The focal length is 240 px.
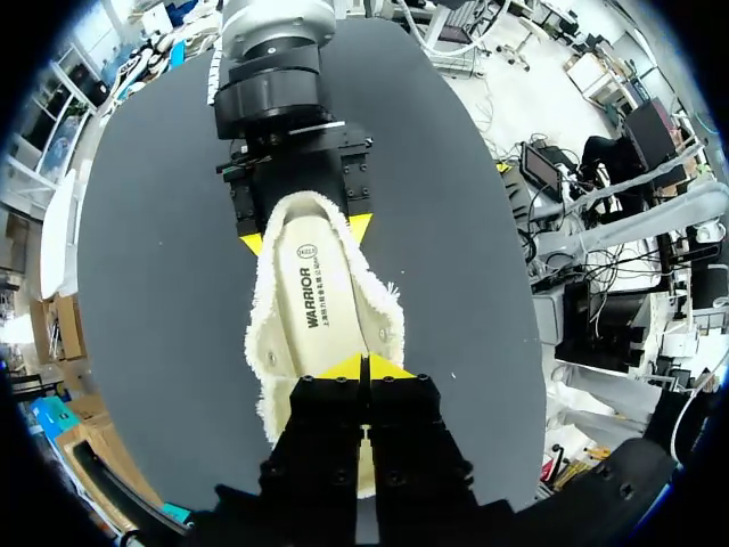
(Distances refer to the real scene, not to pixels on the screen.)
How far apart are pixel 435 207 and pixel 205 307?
0.879 feet

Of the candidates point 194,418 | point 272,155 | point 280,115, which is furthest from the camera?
point 194,418

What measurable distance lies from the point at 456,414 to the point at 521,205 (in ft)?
3.034

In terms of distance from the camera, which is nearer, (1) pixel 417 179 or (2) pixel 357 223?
(2) pixel 357 223

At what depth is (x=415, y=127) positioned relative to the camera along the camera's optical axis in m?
0.257

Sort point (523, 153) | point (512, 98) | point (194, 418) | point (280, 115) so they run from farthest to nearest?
point (512, 98)
point (523, 153)
point (194, 418)
point (280, 115)

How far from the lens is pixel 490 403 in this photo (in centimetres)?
22.7

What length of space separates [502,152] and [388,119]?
4.440 ft

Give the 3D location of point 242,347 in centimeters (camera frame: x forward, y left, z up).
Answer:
(21.1, 12.6, -8.0)

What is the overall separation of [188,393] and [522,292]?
0.418 meters

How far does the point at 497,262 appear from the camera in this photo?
0.810 feet

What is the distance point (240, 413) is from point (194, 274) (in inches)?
6.30

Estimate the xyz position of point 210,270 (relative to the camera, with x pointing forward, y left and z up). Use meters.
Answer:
(0.215, 0.165, -0.003)

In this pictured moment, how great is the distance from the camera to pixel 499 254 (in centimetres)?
24.8

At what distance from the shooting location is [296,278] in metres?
0.191

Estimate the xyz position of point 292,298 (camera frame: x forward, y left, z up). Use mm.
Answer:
(189, 61, -24)

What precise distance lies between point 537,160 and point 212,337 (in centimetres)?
116.9

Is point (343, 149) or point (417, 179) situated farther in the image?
point (417, 179)

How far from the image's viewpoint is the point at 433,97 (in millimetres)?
267

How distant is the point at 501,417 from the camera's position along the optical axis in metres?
0.226

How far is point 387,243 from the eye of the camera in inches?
9.30

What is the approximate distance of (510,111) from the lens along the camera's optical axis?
126.7cm

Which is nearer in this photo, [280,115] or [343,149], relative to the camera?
[280,115]
